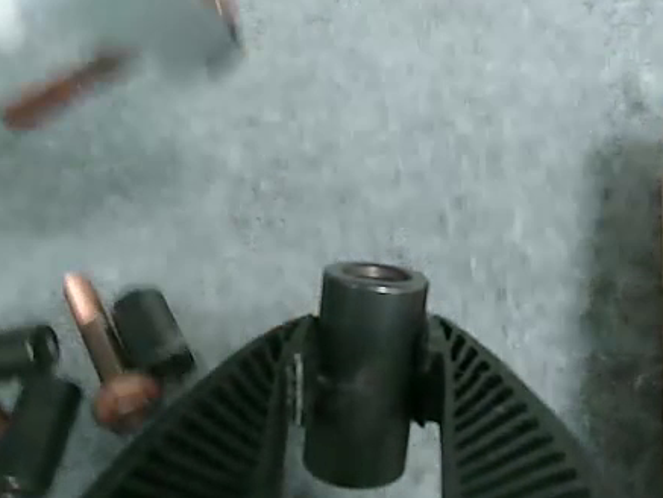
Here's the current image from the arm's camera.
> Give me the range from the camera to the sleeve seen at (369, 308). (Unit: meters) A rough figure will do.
About 0.12 m.
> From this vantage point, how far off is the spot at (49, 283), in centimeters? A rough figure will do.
About 27 cm.
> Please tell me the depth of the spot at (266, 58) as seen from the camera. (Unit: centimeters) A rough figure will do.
About 35 cm.
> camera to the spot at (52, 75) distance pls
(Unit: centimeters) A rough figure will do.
About 38 cm.
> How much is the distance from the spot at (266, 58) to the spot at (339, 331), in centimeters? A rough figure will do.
About 26 cm.
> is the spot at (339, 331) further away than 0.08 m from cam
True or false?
True.
